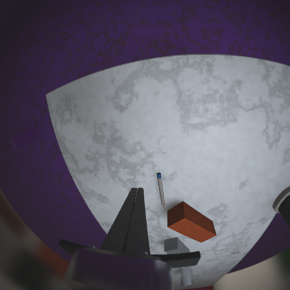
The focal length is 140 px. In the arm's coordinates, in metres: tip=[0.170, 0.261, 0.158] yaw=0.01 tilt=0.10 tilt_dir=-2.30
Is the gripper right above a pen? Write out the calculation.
Pen: pixel (160, 188)
Going straight down, the gripper lands at: (145, 162)
Gap right in the picture ≈ 0.025 m
Gap up in the picture ≈ -0.050 m
Picture right, in the arm's axes = (cos(yaw), sin(yaw)) = (cos(0.01), sin(0.01)) = (1.000, 0.010)
Picture up, in the arm's axes = (-sin(yaw), cos(yaw)) = (-0.010, 1.000)
Move = gap right * picture right + gap up * picture up = 0.025 * (1.000, 0.010) + (-0.050) * (-0.010, 1.000) = (0.026, -0.050) m
Target = tip + move = (0.170, 0.261) + (0.026, -0.050) = (0.196, 0.211) m
Distance to move = sqrt(0.026^2 + (-0.050)^2) = 0.056 m
Lined up (within 0.02 m)? 0.056 >= 0.02, so no
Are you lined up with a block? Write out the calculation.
Block: pixel (190, 223)
Going straight down, the gripper lands at: (145, 162)
Gap right in the picture ≈ 0.081 m
Gap up in the picture ≈ -0.108 m
Picture right, in the arm's axes = (cos(yaw), sin(yaw)) = (cos(0.01), sin(0.01)) = (1.000, 0.010)
Picture up, in the arm's axes = (-sin(yaw), cos(yaw)) = (-0.010, 1.000)
Move = gap right * picture right + gap up * picture up = 0.081 * (1.000, 0.010) + (-0.108) * (-0.010, 1.000) = (0.082, -0.107) m
Target = tip + move = (0.170, 0.261) + (0.082, -0.107) = (0.252, 0.154) m
Distance to move = sqrt(0.082^2 + (-0.107)^2) = 0.135 m
Lined up (within 0.02 m)? 0.135 >= 0.02, so no
